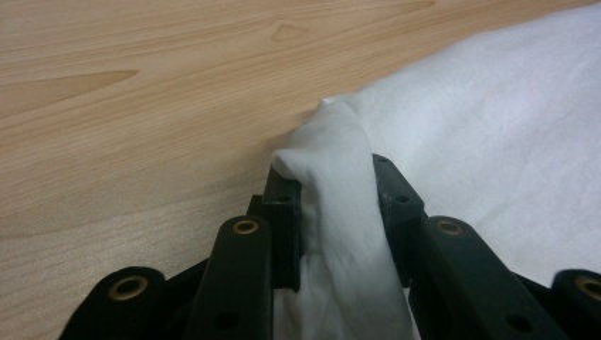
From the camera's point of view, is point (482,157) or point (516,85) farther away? Point (516,85).
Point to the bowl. Can't see any bowl.
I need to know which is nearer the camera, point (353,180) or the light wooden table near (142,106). Point (353,180).
